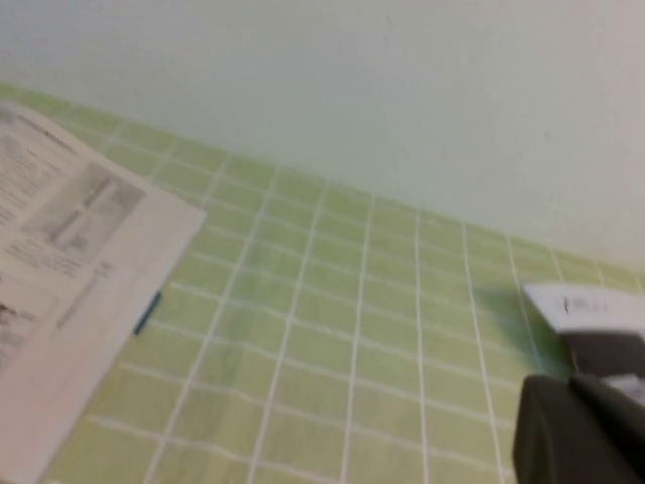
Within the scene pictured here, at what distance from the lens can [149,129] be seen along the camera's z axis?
22.07 inches

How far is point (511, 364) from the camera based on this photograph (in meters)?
0.452

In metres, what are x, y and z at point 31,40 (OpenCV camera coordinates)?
(-0.244, -0.182, 0.521)

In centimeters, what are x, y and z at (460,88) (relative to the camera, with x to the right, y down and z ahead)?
(11.8, -14.1, 51.6)

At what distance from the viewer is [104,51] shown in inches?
20.54

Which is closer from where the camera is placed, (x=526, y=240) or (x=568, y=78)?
(x=568, y=78)

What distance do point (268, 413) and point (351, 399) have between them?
56 mm

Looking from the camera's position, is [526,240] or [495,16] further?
[526,240]

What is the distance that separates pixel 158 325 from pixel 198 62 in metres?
0.250

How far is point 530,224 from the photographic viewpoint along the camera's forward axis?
0.603m

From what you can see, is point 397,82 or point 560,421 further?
point 397,82

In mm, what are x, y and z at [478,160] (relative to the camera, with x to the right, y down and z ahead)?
(145, -87, 562)

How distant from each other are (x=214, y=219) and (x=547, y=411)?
1.335ft

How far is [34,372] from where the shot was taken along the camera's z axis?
323mm

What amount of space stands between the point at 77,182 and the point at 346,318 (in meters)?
0.220

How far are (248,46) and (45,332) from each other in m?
0.286

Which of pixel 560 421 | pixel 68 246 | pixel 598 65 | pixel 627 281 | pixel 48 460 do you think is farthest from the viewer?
pixel 627 281

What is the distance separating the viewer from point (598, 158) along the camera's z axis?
1.804 feet

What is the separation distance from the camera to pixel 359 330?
0.433m

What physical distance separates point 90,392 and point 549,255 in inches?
17.74

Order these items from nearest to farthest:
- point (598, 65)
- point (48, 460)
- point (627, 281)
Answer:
point (48, 460), point (598, 65), point (627, 281)

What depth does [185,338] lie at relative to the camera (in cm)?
37.7

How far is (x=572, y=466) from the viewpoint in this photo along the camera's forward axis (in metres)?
0.085
